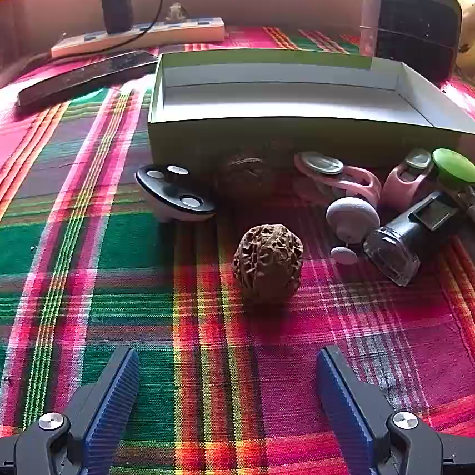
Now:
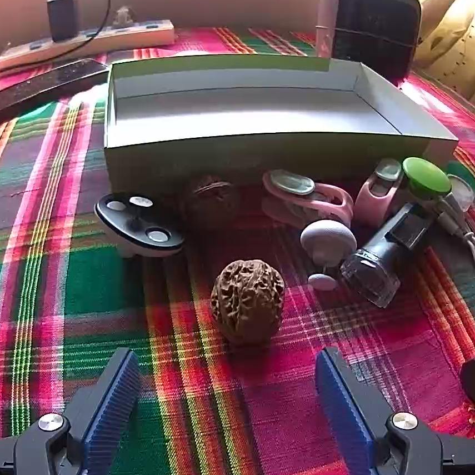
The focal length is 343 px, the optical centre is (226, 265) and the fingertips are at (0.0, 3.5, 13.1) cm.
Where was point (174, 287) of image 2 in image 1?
[202, 250]
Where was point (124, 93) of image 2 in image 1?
[173, 82]
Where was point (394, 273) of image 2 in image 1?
[415, 252]
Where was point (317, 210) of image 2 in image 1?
[345, 190]
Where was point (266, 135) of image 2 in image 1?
[300, 119]
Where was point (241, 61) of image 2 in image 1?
[287, 57]
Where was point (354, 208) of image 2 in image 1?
[381, 190]
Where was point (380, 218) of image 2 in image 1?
[406, 202]
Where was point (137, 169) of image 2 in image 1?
[177, 143]
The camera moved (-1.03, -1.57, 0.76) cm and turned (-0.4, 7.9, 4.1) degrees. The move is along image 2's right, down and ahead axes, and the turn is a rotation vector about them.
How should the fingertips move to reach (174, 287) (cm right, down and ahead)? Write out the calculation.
Match in image 1: (202, 250)
Lens distortion: small
Corrected for the turn = (202, 250) rotated by (0.4, -7.9, -4.1) degrees = (153, 251)
Shift in y = 251 − 287 = -36 px
Pixels from centre = 251 − 265 = -14 px
Depth = (focal length × move down − pixels from centre × move ahead) / shift = (343 × (-1.57) − (-14) × 0.76) / (-36) = (-538.51 − (-10.64)) / (-36) = -527.87 / (-36) = 14.7 cm
Right of the camera = (x − centre x) × depth / focal length = (174 − 226) × 14.7 / 343 = -2.2 cm
Down from the camera = (y − centre y) × depth / focal length = (287 − 265) × 14.7 / 343 = 0.9 cm
From the fingertips = (right, down, depth) − fingertips = (-2.2, 0.9, 14.7) − (0.0, 3.5, 13.1) = (-2.2, -2.6, 1.6) cm
Between the fingers? no
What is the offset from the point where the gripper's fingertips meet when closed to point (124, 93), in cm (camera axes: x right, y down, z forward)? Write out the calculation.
Match in image 1: (173, 82)
Lens distortion: too large to triangulate
Depth by eye ≈ 25.4 cm
Right of the camera ≈ -8.6 cm
Down from the camera ≈ -14.5 cm
From the fingertips = (right, down, depth) − fingertips = (-8.6, -14.5, 25.4) − (0.0, 3.5, 13.1) = (-8.6, -18.0, 12.3) cm
Between the fingers? no
